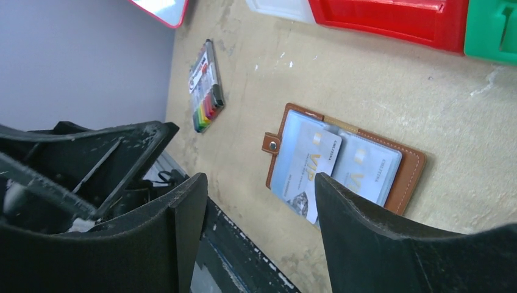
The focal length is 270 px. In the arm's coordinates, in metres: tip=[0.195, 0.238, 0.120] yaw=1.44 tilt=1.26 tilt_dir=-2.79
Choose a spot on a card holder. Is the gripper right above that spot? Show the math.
Card holder: at (410, 173)
Going straight down, the gripper lands at: (366, 178)
Gap right in the picture ≈ 0.032 m
Gap up in the picture ≈ 0.003 m
Picture right, in the arm's axes = (cos(yaw), sin(yaw)) = (cos(1.44), sin(1.44)) = (0.130, 0.991)
Picture up, in the arm's axes = (-sin(yaw), cos(yaw)) = (-0.991, 0.130)
Move = gap right · picture right + gap up · picture up = 0.032 · (0.130, 0.991) + 0.003 · (-0.991, 0.130) = (0.001, 0.032) m
New position = tip + move = (0.195, 0.238) + (0.001, 0.032) = (0.196, 0.270) m
Distance to move = √(0.001² + 0.032²) = 0.032 m
Lined up (within 0.02 m)? 0.032 ≥ 0.02, so no
